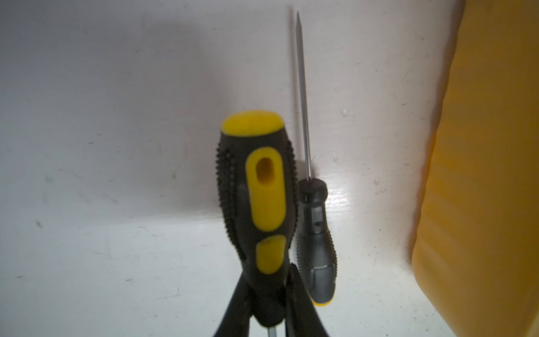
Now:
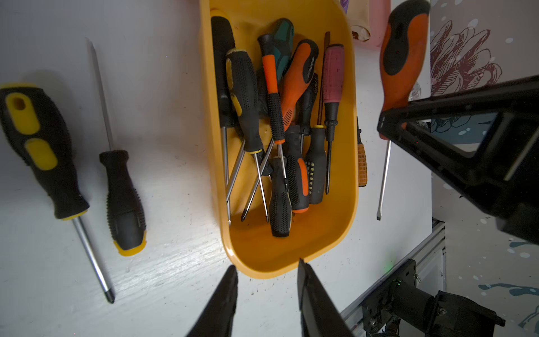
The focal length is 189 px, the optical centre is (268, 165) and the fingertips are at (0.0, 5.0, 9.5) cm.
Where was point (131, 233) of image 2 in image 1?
[326, 289]
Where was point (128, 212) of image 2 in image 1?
[325, 268]
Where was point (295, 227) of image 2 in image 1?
out of view
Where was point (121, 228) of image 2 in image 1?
[317, 283]
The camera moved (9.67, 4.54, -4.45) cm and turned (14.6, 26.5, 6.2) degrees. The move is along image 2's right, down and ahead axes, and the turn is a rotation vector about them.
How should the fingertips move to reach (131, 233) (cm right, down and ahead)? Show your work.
Same point in image 1: (326, 289)
Lens distortion: small
Corrected for the turn = (326, 289) rotated by (-14.6, -26.5, -6.2) degrees = (257, 359)
Disparity in x = 257 − 131 = 126 px
Pixels from centre = 257 − 268 = -11 px
Depth = (focal length × move right − pixels from centre × move ahead) / disparity = (189 × 9.67 − (-11) × (-4.45)) / 126 = (1827.63 − 48.95) / 126 = 1778.68 / 126 = 14.1 cm
Right of the camera ≈ -10.2 cm
Down from the camera ≈ 4.8 cm
Offset = (right, down, depth) − fingertips = (-10.2, 4.8, 14.1) − (0.0, 5.0, 9.5) = (-10.2, -0.2, 4.6) cm
Between the fingers? no
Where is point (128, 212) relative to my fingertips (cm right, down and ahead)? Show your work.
Same point in image 1: (325, 268)
Lens distortion: small
Corrected for the turn = (325, 268) rotated by (-14.6, -26.5, -6.2) degrees = (253, 332)
Disparity in x = 253 − 128 = 125 px
Pixels from centre = 253 − 268 = -15 px
Depth = (focal length × move right − pixels from centre × move ahead) / disparity = (189 × 9.67 − (-15) × (-4.45)) / 125 = (1827.63 − 66.75) / 125 = 1760.88 / 125 = 14.1 cm
Right of the camera ≈ -10.4 cm
Down from the camera ≈ 3.3 cm
Offset = (right, down, depth) − fingertips = (-10.4, 3.3, 14.1) − (0.0, 5.0, 9.5) = (-10.4, -1.7, 4.6) cm
Between the fingers? no
